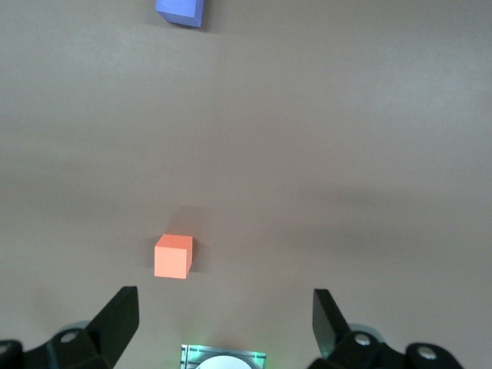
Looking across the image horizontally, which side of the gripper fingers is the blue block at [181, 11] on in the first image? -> left
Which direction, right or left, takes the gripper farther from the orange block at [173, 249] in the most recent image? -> right
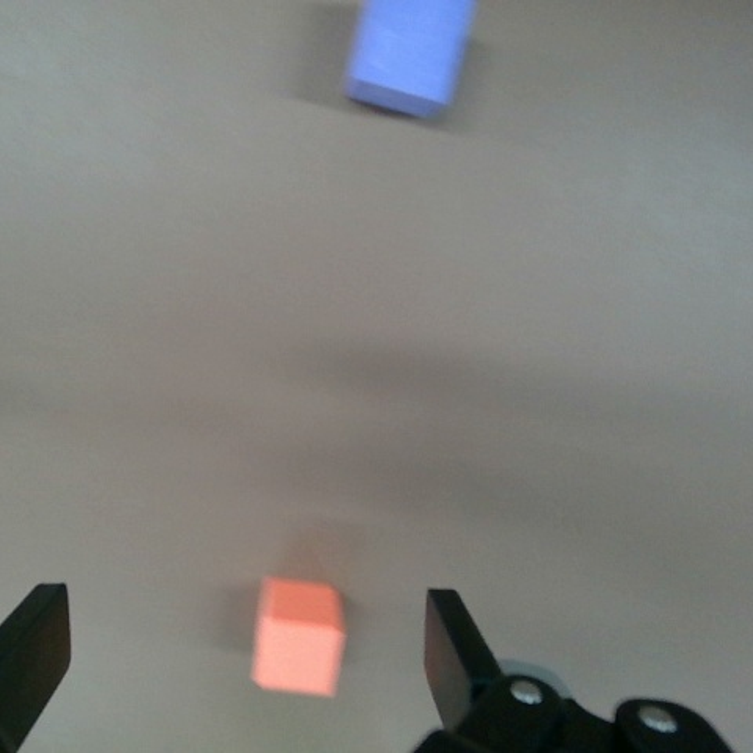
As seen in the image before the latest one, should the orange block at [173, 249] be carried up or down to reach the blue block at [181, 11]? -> up
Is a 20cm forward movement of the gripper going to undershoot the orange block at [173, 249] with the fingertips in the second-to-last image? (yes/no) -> yes
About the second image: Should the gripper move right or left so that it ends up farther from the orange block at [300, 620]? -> left
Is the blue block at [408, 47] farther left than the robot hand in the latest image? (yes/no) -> no
